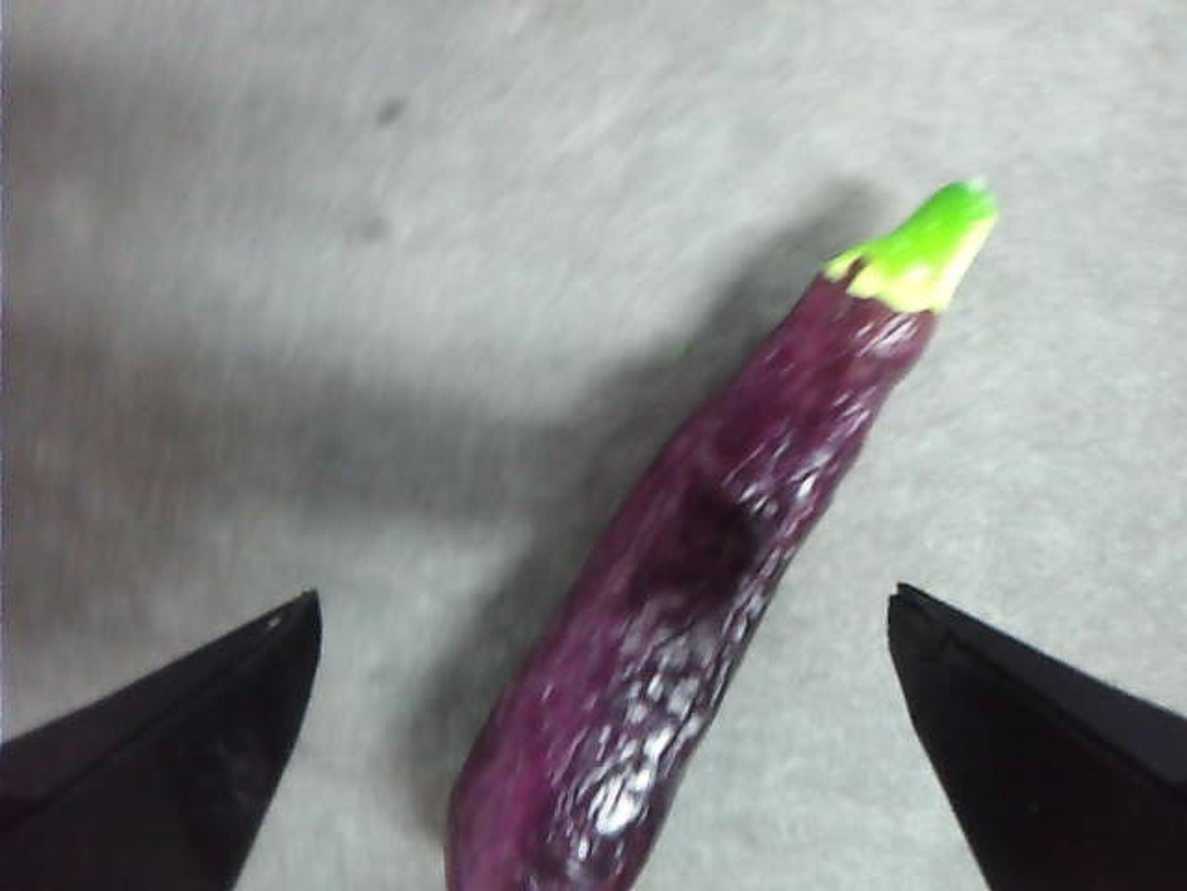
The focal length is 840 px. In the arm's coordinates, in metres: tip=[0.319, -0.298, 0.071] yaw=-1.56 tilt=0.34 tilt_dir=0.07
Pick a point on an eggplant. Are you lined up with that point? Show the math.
Eggplant: pixel (696, 596)
Spot straight below the gripper: (610, 582)
Offset right in the picture ≈ 0.017 m
Offset up in the picture ≈ -0.002 m
Picture right, in the arm's axes = (cos(yaw), sin(yaw)) = (cos(-1.56), sin(-1.56)) = (0.011, -1.000)
Picture up, in the arm's axes = (-sin(yaw), cos(yaw)) = (1.000, 0.011)
Move = offset right × picture right + offset up × picture up = 0.017 × (0.011, -1.000) + (-0.002) × (1.000, 0.011) = (-0.002, -0.017) m
New position = tip + move = (0.319, -0.298) + (-0.002, -0.017) = (0.317, -0.315) m
Distance to move = √((-0.002)² + (-0.017)²) = 0.017 m
Lined up (within 0.02 m)? 0.017 < 0.02, so yes
